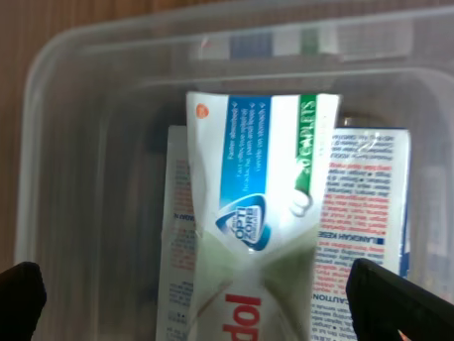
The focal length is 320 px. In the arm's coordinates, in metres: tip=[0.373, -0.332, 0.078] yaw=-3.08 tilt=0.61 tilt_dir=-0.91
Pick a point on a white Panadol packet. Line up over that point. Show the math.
White Panadol packet: at (259, 137)
Spot straight below the gripper: (203, 263)
Gap right in the image ≈ 0.019 m
Gap up in the image ≈ 0.044 m
Image right, in the arm's axes = (cos(yaw), sin(yaw)) = (cos(-3.08), sin(-3.08)) = (-0.998, -0.062)
Image up, in the arm's axes = (-sin(yaw), cos(yaw)) = (0.062, -0.998)
Move = gap right * image right + gap up * image up = 0.019 * (-0.998, -0.062) + 0.044 * (0.062, -0.998) = (-0.016, -0.045) m
Goal = tip + move = (0.373, -0.332) + (-0.016, -0.045) = (0.357, -0.377) m
Length of the move = sqrt((-0.016)^2 + (-0.045)^2) = 0.048 m
Lined up before moving (within 0.02 m)? 0.048 >= 0.02, so no
